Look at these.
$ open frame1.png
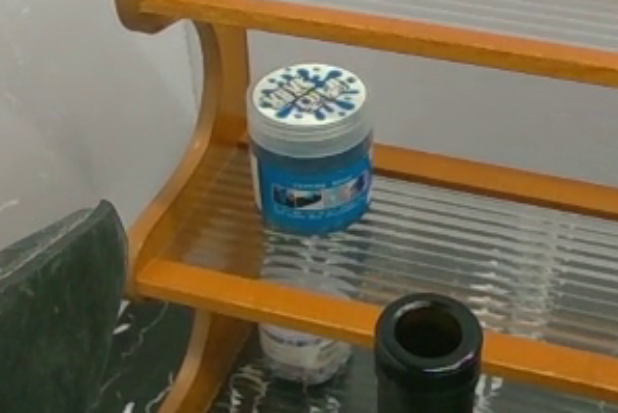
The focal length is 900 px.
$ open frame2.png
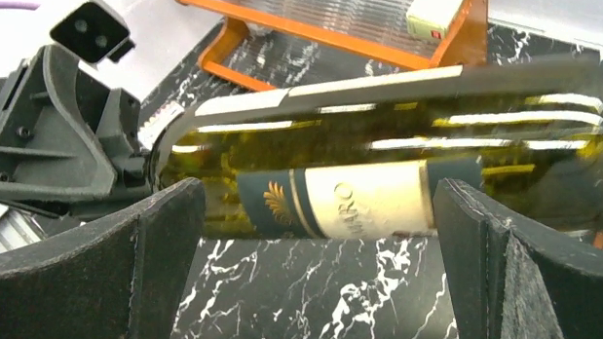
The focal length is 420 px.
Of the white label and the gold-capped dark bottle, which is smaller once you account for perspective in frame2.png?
the white label
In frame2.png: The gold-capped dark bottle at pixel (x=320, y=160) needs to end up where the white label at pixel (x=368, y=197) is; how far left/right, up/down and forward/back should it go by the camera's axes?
0.019 meters to the right; 0.014 meters down; 0.006 meters back
